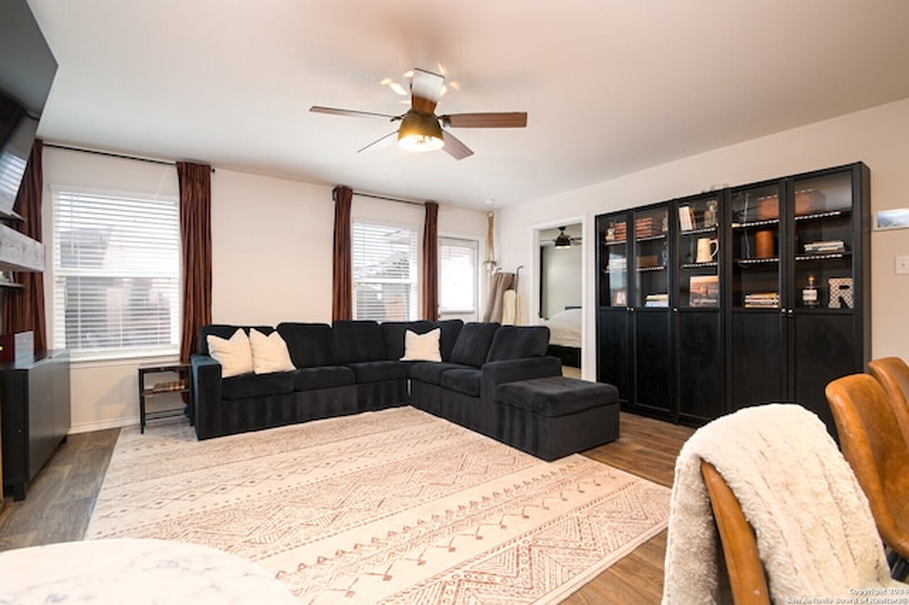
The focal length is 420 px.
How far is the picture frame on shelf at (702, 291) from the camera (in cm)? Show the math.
Edges: (704, 275), (704, 307)
Physical span ≈ 30.5 cm
Span in pixels = 307 - 275 = 32 px
Distance = focal length * physical span / span in pixels = 420 * 30.5 / 32 = 400.3 cm
